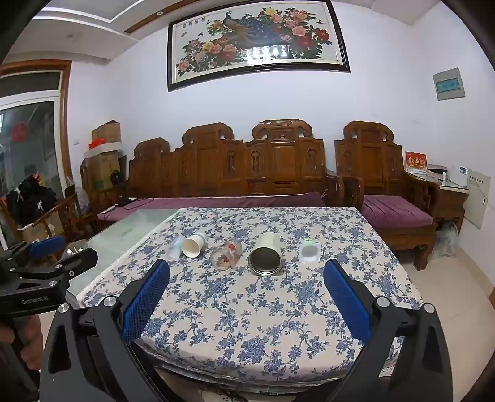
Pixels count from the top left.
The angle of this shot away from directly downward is 72°.
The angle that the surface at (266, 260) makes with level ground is 66°.
